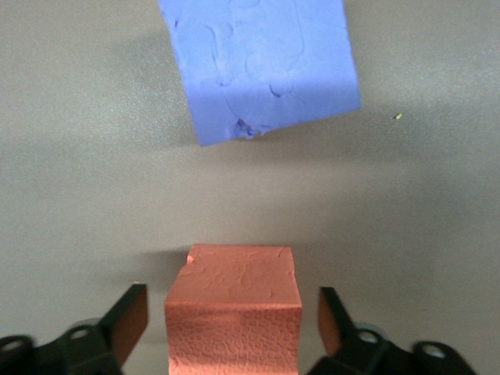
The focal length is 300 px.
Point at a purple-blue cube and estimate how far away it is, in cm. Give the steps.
Position in the image: (262, 66)
Endpoints: (180, 73), (349, 42)
Apparent span = sqrt((349 - 180)^2 + (73 - 42)^2) = 172 px
True span ≈ 6.1 cm
Depth = focal length * true span / apparent span = 300 * 6.1 / 172 = 10.6 cm
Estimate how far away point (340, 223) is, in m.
0.180
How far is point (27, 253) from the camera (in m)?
0.185
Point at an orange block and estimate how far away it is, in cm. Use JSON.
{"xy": [233, 281], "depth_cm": 14.0}
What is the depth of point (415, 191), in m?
0.175
